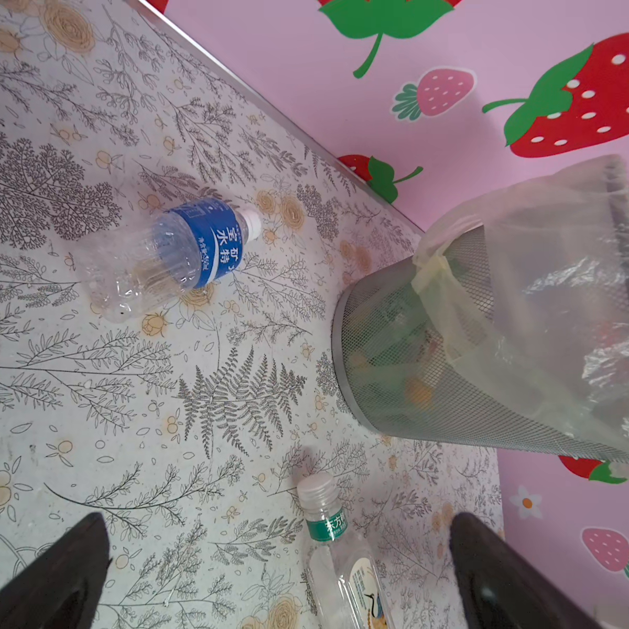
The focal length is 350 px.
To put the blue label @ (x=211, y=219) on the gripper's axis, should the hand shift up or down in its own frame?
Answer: up
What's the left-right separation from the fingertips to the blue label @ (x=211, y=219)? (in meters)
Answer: left by 0.054 meters
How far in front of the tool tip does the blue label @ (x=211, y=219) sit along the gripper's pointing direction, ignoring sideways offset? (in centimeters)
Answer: roughly 23.0 centimeters
